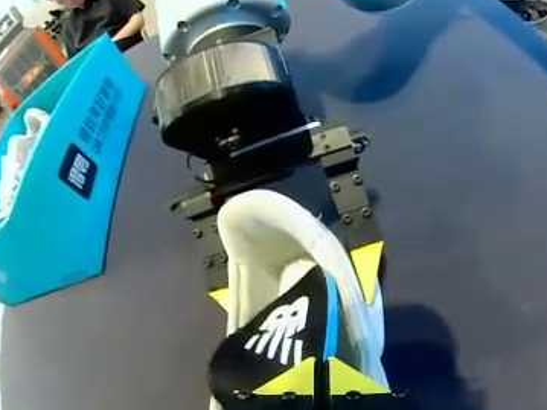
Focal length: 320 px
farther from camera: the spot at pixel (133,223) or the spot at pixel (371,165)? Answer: The spot at pixel (133,223).
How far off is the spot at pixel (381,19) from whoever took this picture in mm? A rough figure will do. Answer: 412 millimeters.
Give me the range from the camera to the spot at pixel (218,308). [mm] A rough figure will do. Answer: 264 millimeters.
